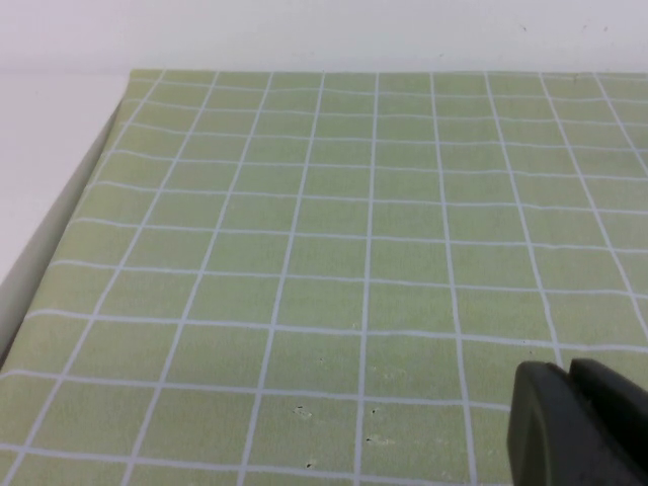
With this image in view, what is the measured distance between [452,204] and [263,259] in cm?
12.9

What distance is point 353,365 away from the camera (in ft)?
0.960

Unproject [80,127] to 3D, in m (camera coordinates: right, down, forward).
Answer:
(-0.172, -0.093, 0.444)

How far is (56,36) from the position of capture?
1.661ft

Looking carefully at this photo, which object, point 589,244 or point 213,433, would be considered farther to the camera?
point 589,244

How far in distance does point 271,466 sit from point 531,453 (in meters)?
0.174

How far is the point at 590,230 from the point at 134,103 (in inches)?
13.24

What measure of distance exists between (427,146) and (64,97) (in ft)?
0.914

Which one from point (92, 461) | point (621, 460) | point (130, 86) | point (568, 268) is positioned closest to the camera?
point (621, 460)

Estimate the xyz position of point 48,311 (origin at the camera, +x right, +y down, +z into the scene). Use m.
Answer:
(-0.138, 0.028, 0.313)

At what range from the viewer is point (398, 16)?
49.4 cm

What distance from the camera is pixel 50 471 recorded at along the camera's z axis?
25.0cm

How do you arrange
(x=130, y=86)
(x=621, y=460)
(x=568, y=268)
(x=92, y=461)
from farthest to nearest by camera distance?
(x=130, y=86) > (x=568, y=268) > (x=92, y=461) > (x=621, y=460)

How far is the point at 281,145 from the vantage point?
0.435 metres

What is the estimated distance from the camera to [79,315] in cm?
30.9

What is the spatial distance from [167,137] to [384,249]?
185 millimetres

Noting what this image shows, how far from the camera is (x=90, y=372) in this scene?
0.284m

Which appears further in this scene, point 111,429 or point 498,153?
point 498,153

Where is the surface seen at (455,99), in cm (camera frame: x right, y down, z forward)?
(10.6, -12.4, 48.6)

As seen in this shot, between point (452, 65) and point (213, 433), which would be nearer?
point (213, 433)

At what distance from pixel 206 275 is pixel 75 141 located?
0.554 feet

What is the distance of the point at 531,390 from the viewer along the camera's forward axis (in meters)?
0.101

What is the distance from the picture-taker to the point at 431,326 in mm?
313
